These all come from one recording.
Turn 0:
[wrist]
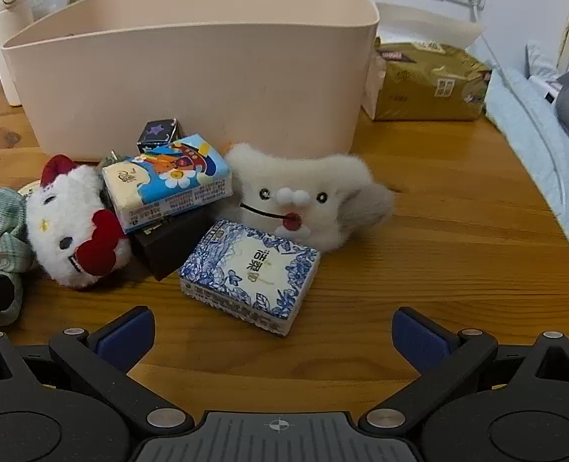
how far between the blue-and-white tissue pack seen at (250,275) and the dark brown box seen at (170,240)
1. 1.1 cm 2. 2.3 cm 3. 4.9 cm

3

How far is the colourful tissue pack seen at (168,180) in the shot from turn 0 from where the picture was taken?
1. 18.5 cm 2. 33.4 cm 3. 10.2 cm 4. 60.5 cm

1

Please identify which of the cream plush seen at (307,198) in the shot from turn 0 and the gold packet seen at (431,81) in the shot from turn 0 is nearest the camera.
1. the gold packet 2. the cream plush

2

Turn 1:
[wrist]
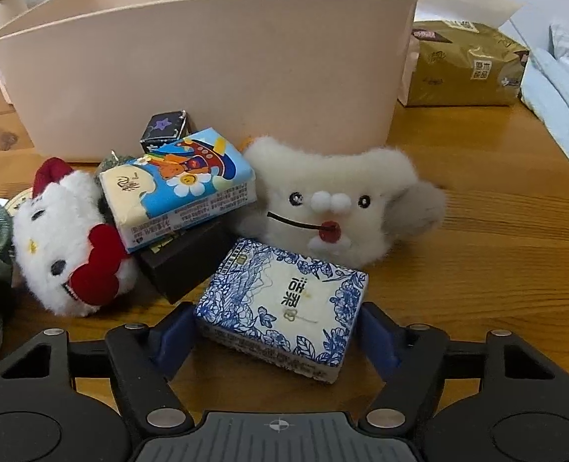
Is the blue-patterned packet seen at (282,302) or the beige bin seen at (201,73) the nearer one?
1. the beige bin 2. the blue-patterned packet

2

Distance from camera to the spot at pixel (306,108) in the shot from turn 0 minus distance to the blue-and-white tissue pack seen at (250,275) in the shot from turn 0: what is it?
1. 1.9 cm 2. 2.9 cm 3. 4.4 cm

3

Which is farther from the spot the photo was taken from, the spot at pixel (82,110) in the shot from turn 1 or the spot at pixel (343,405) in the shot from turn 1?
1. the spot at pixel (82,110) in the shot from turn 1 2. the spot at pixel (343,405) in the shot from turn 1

1

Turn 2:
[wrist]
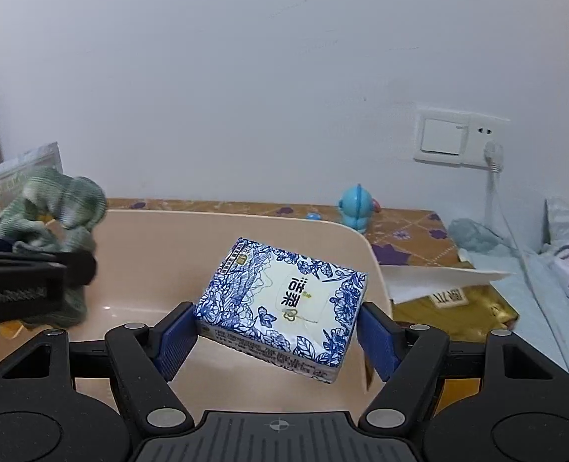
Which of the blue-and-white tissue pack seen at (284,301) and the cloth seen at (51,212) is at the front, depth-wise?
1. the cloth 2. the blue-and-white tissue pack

2

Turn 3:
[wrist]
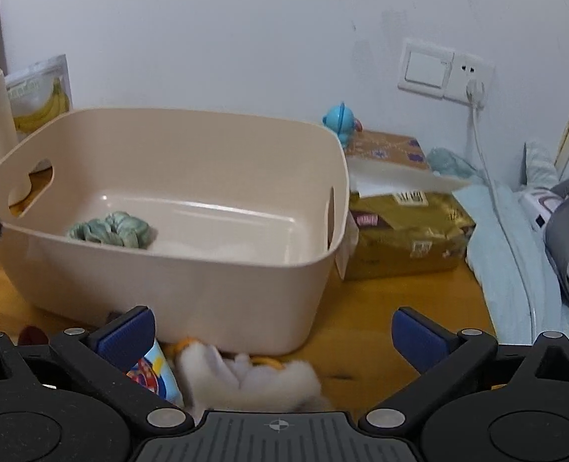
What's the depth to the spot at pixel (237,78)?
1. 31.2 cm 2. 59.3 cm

2

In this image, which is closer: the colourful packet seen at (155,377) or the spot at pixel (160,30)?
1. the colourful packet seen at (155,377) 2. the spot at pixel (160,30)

1

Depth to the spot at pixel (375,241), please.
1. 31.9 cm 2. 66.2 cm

1

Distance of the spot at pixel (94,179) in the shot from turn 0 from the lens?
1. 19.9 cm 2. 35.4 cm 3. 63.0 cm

1

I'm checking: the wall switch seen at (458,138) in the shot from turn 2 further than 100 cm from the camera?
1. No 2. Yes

1

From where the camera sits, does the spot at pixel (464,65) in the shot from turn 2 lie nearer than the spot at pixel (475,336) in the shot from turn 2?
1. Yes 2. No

2

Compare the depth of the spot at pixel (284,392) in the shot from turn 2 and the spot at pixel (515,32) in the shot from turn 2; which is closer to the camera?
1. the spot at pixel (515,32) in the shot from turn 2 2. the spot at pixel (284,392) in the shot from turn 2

2

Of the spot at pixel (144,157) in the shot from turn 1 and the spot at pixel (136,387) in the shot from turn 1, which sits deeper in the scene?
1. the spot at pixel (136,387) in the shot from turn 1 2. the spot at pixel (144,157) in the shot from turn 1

2

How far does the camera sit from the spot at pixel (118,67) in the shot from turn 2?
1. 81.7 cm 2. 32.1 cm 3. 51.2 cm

3

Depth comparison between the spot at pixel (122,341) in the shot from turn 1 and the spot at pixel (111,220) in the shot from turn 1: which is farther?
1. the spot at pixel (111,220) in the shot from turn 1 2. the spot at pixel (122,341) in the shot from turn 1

1

